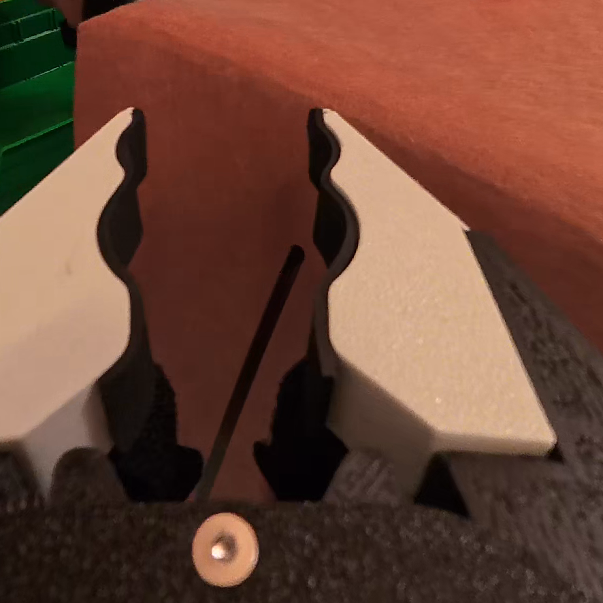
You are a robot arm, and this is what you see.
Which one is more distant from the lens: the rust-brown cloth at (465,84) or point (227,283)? point (227,283)
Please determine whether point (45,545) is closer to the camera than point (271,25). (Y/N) Y
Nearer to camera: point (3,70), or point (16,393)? point (16,393)
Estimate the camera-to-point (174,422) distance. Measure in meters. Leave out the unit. 0.293
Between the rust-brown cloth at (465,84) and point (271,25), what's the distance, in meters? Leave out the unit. 0.084
